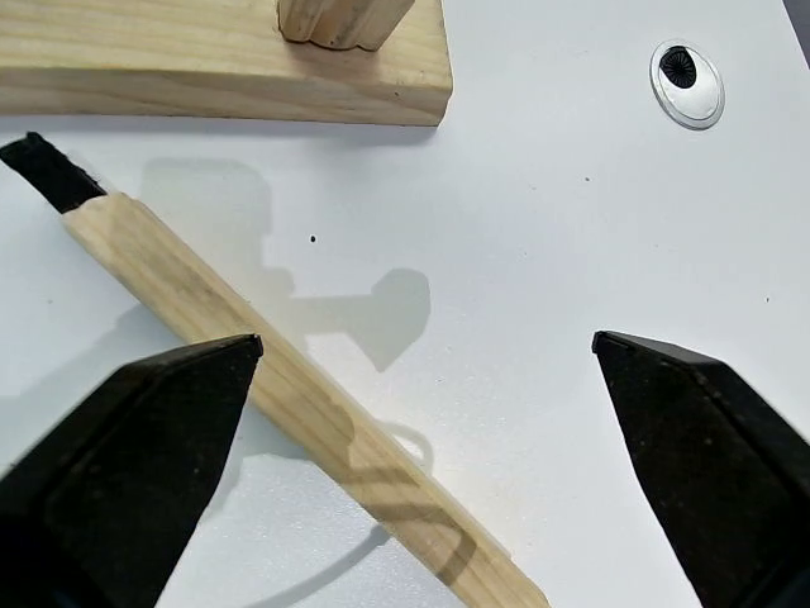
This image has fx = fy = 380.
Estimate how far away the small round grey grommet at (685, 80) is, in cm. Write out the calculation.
Physical size ≈ 5.9 cm
Opposite edges: (666, 41), (708, 126)
Apparent size = √((708 − 666)² + (126 − 41)²) = 95 px
Depth = focal length × physical size / apparent size = 380 × 5.9 / 95 = 23.6 cm
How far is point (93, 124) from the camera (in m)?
0.147
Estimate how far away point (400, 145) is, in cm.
18.0
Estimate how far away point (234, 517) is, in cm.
15.1
